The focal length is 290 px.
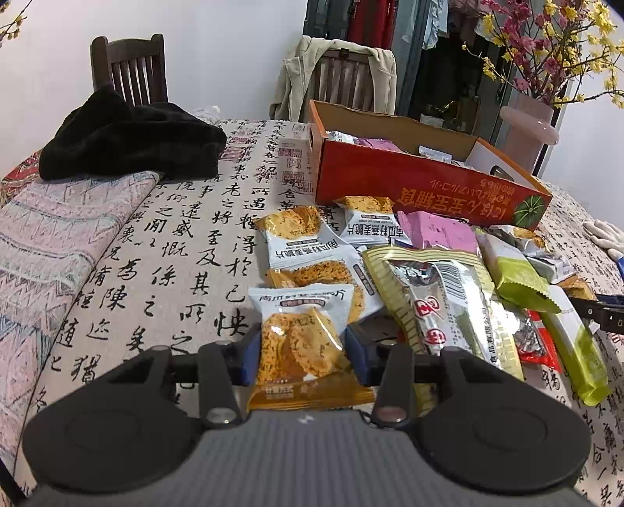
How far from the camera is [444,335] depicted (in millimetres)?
135

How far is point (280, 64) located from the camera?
143.9 cm

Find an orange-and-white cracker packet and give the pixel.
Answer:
(302, 343)

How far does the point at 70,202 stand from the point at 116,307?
0.169 meters

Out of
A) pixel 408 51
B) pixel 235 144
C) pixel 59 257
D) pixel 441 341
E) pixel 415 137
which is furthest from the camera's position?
pixel 408 51

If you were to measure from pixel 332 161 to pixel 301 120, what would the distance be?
1.059 m

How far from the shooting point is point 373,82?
1069mm

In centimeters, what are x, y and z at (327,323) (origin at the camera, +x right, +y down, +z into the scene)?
(1.0, 3.1, 13.8)

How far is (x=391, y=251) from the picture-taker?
191 millimetres

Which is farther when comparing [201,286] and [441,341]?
[201,286]

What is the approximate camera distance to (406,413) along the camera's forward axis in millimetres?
59

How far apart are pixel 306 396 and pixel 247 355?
0.035 metres

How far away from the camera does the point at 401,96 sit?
169.3 cm

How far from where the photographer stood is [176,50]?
1.179 meters

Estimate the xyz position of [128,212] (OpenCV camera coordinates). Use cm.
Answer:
(-16.4, -4.2, 23.0)

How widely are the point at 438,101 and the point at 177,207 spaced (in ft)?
12.847

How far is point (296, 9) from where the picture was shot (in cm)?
123.1

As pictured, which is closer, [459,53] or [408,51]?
[408,51]
